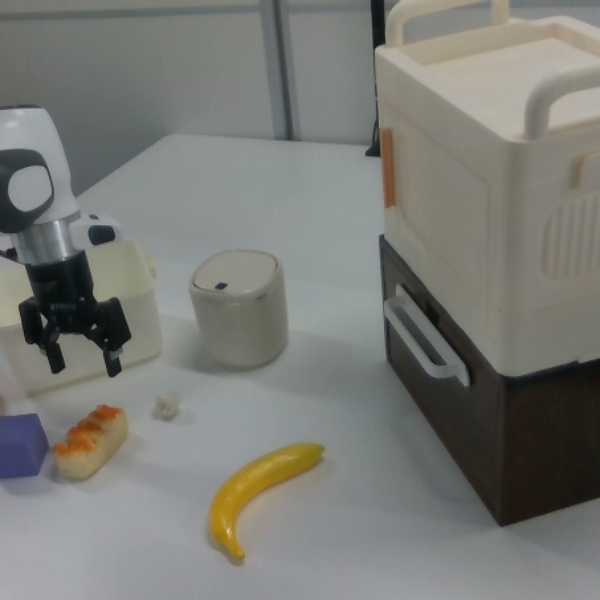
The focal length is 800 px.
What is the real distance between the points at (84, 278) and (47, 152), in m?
0.16
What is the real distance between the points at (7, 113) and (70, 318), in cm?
25.7
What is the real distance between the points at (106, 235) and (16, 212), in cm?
14.3
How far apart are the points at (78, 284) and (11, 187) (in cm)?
17.3
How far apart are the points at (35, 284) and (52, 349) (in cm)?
11.6
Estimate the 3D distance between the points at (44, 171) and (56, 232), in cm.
8.1
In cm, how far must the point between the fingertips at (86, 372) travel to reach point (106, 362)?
5.3
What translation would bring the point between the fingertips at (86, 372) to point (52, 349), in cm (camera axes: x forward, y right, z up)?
0.3, -4.6, 3.1
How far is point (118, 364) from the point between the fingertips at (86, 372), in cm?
5.6
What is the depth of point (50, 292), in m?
0.98
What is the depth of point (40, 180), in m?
0.89
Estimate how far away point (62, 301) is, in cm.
98.3
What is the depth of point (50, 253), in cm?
95.3
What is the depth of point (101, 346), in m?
1.01
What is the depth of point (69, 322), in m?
1.01
